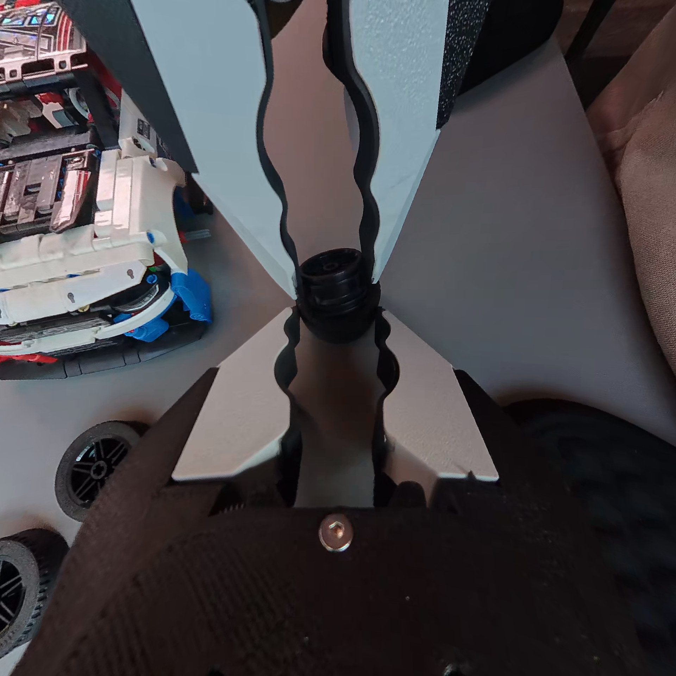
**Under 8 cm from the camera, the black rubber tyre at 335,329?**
no

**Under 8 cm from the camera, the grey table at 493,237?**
no

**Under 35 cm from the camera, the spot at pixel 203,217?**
yes

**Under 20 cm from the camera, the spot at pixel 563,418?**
yes

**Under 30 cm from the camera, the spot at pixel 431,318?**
yes

